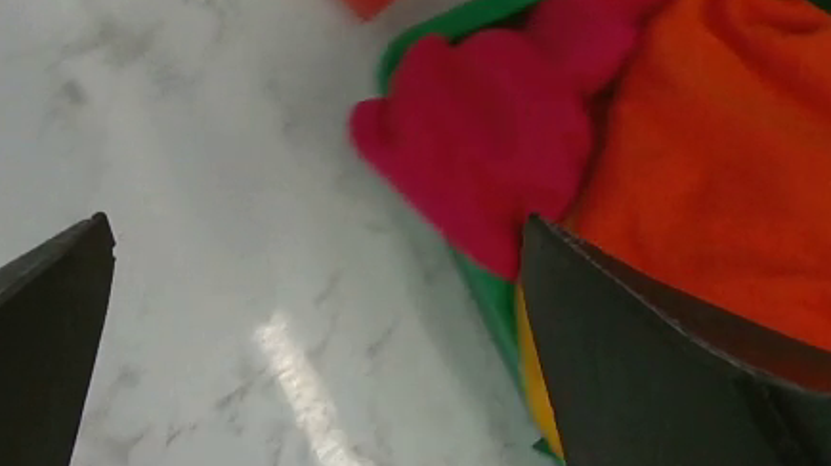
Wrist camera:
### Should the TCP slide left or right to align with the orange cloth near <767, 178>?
right

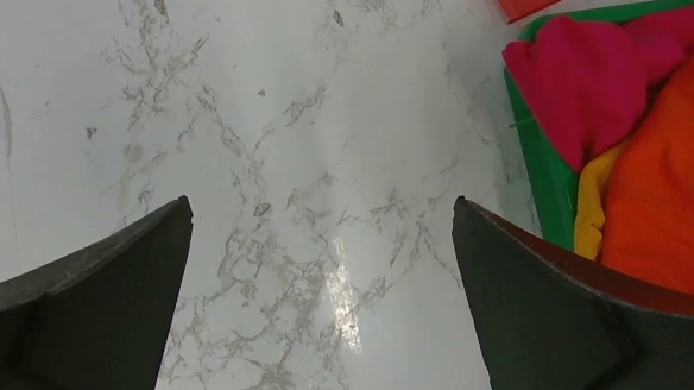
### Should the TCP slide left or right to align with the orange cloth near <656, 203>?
right

